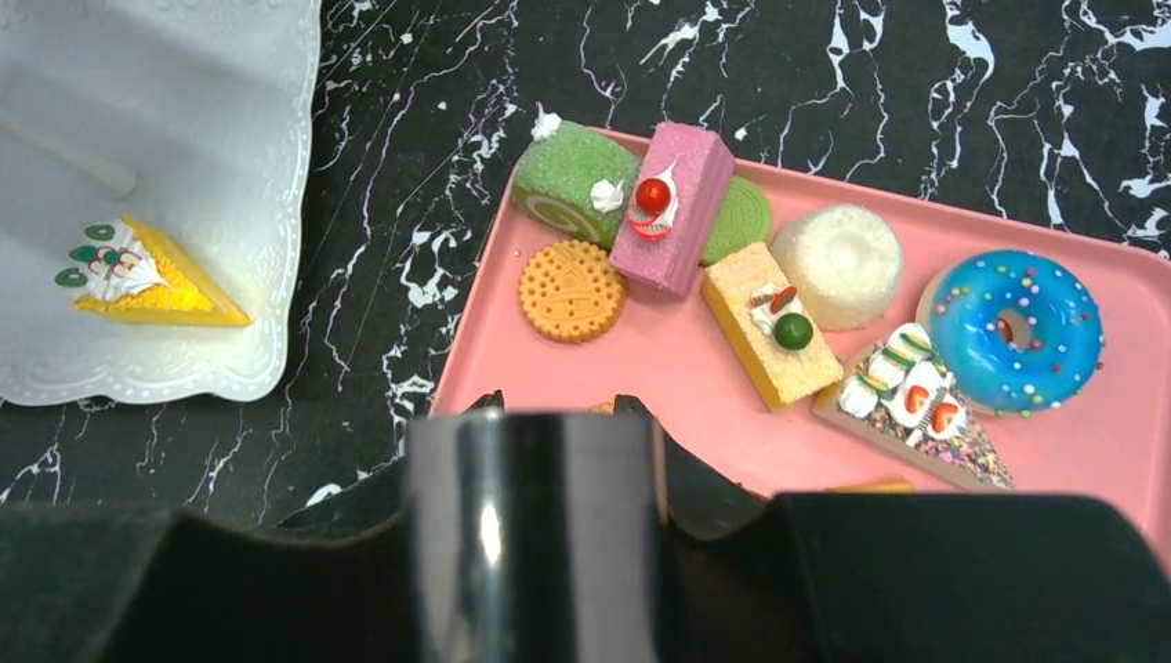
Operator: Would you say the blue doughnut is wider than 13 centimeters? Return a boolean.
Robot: false
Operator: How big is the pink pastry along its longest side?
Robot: 6.6 centimeters
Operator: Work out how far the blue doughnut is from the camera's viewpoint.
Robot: 22.7 centimeters
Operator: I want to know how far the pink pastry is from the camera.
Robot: 24.0 centimeters
